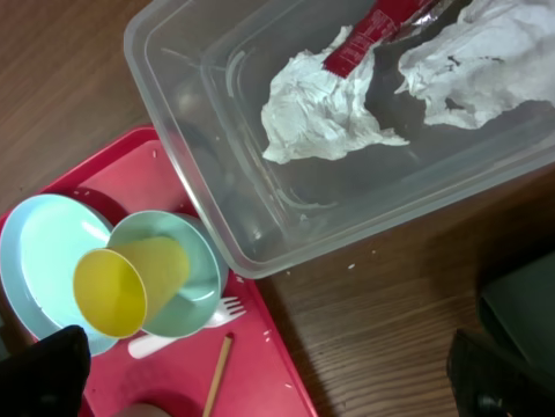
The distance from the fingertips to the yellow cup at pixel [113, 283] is 28.1 cm.
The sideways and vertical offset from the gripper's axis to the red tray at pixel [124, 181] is 14.7 cm left and 6.2 cm down.
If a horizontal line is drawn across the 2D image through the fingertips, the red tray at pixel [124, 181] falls above it.
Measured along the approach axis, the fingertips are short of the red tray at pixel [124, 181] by 28.2 cm.
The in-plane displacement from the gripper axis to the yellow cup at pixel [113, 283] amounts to 14.0 cm left and 13.0 cm down.
